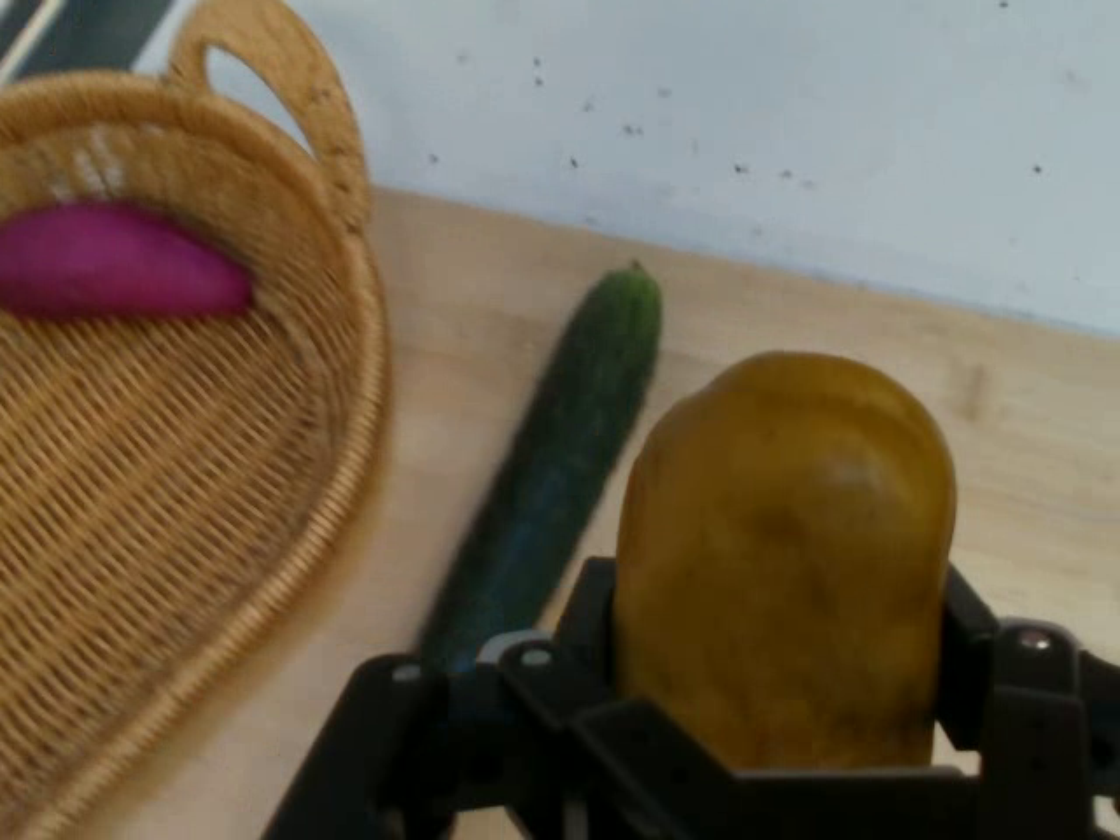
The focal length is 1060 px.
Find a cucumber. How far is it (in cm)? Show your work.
Location: (531, 520)
Edge pixels: (509, 452), (599, 495)
Size in pixels = sqrt((599 - 509)^2 + (495 - 452)^2) = 100 px
True size: about 3.6 cm
Distance from the camera = focal length * true size / size in pixels = 1060 * 3.6 / 100 = 38.2 cm
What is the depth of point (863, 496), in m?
0.14
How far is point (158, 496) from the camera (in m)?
0.42
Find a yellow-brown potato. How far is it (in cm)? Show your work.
Location: (791, 503)
Edge pixels: (617, 545), (943, 578)
Size in pixels = sqrt((943 - 617)^2 + (578 - 545)^2) = 328 px
True size: about 4.7 cm
Distance from the camera = focal length * true size / size in pixels = 1060 * 4.7 / 328 = 15.2 cm
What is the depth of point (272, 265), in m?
0.44
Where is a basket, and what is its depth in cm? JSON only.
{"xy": [188, 459], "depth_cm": 42.5}
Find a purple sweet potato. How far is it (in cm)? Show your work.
Location: (76, 261)
Edge pixels: (126, 205), (126, 315)
Size in pixels = 315 - 205 = 110 px
True size: about 4.4 cm
Distance from the camera = focal length * true size / size in pixels = 1060 * 4.4 / 110 = 42.4 cm
